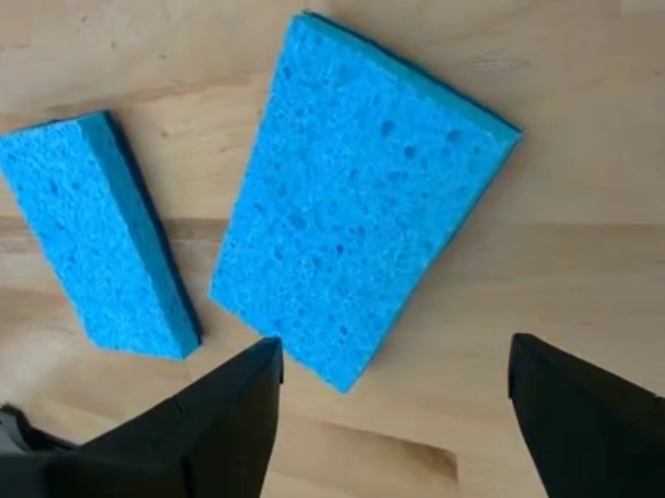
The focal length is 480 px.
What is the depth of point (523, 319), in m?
0.14
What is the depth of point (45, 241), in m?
0.21
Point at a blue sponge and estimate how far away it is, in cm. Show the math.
Position in the image: (380, 151)
Opposite edges: (256, 145), (431, 262)
Size in pixels = sqrt((431 - 256)^2 + (262 - 145)^2) = 211 px
Physical size: about 5.8 cm
Depth = focal length * physical size / size in pixels = 480 * 5.8 / 211 = 13.2 cm
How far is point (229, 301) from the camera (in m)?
0.17
